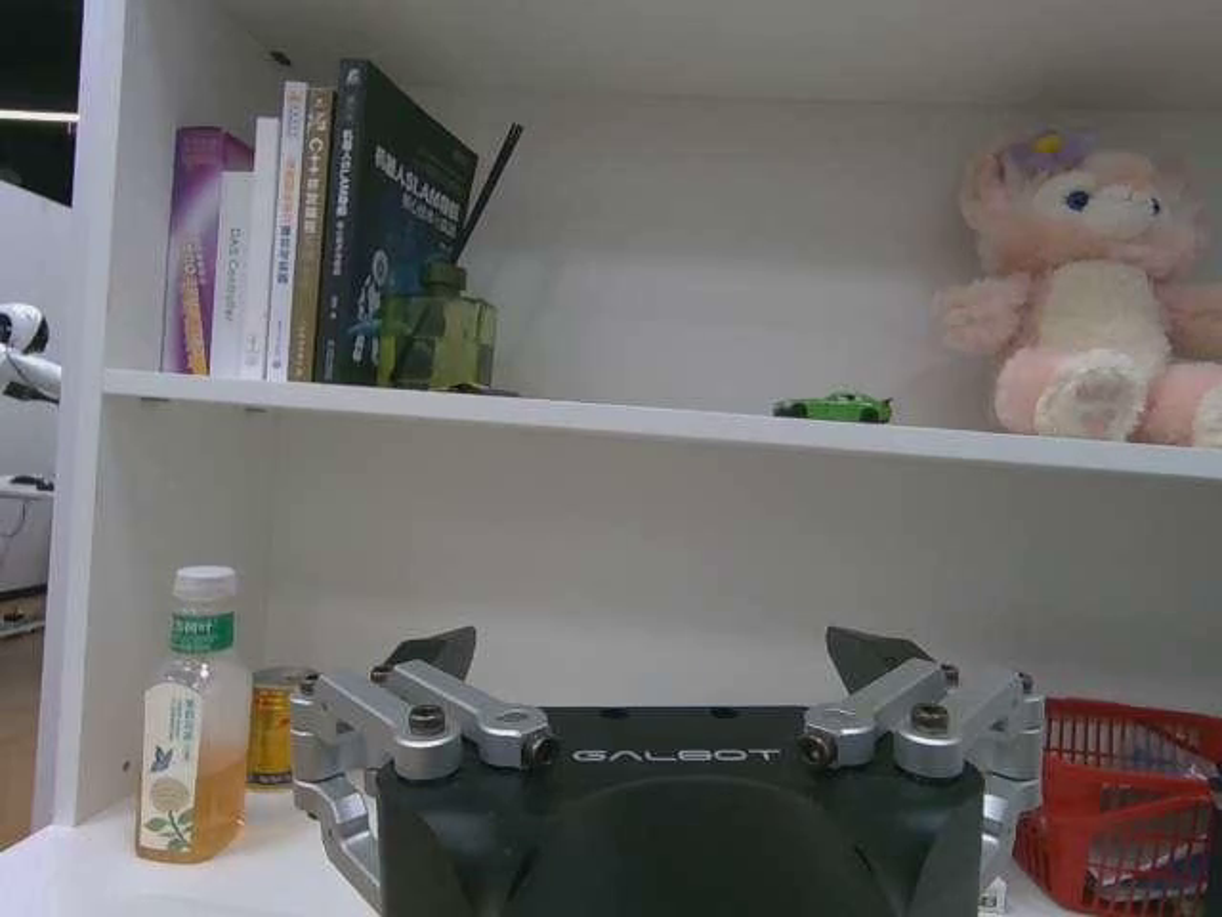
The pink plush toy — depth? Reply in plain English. In this image, the depth of the pink plush toy is roughly 58.7 centimetres.
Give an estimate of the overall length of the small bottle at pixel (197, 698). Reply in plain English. Along its longest axis, the small bottle at pixel (197, 698) measures 20.5 centimetres.
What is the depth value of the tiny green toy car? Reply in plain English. Measured from the camera, the tiny green toy car is 53.1 centimetres away.
